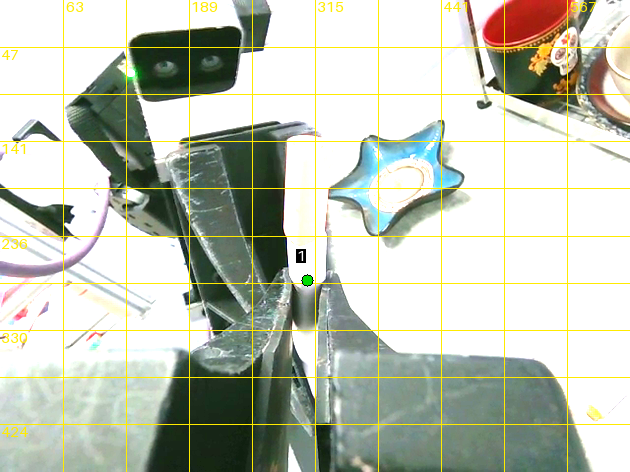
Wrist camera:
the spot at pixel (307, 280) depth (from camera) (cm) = 13
